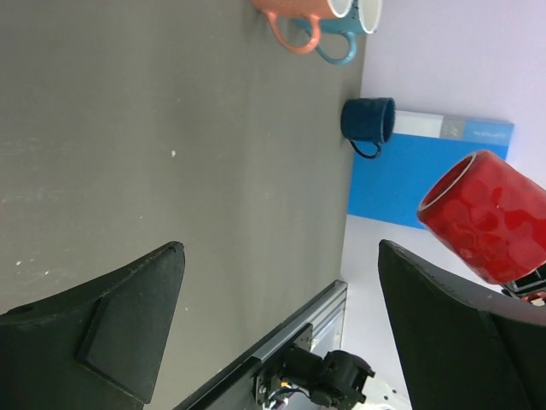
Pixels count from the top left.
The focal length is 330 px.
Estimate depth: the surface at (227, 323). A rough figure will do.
About 0.45 metres
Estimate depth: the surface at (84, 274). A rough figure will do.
About 0.27 metres
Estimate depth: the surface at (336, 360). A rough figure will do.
About 0.56 metres
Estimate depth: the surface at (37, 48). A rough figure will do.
About 0.22 metres
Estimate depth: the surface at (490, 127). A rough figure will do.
About 0.64 metres
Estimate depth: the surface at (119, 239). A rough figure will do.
About 0.29 metres
